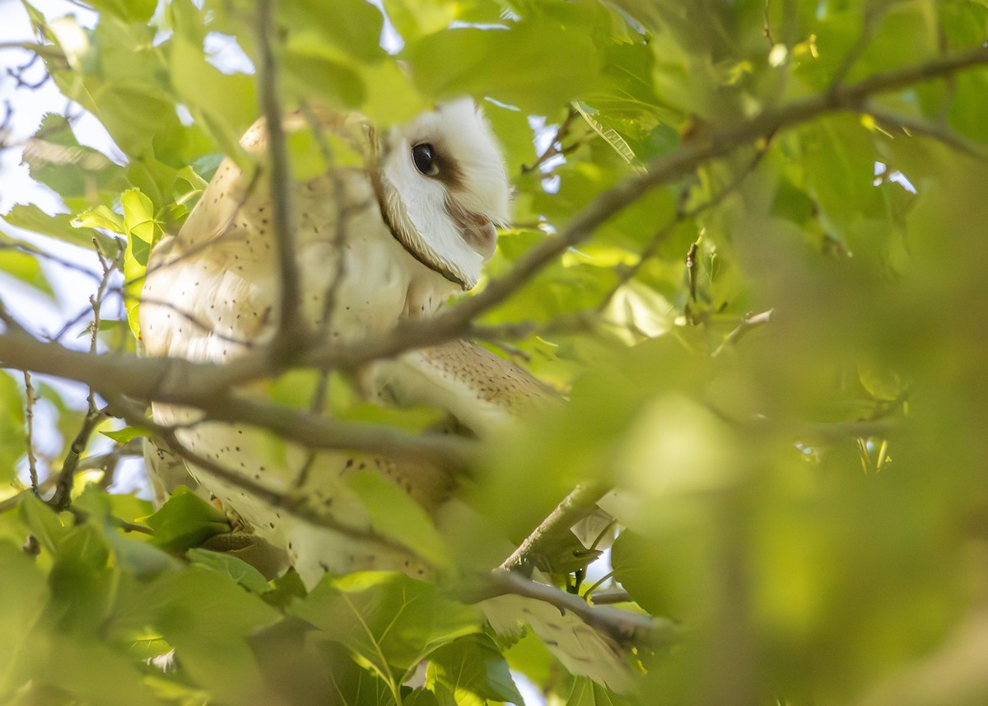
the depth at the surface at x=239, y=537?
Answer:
684 mm
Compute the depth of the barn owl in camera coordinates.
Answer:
644 mm
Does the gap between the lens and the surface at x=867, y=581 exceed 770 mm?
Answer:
No
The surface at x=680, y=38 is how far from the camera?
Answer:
423 mm
